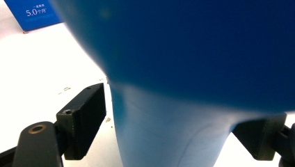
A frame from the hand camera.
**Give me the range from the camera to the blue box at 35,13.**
Maybe 10.8 inches.

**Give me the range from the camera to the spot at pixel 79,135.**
Maybe 2.6 inches.

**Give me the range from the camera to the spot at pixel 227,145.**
Maybe 5.8 inches.

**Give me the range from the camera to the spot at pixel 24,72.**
Maybe 8.4 inches.

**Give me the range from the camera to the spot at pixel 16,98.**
Maybe 7.2 inches.

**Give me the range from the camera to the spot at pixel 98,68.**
Maybe 8.7 inches.

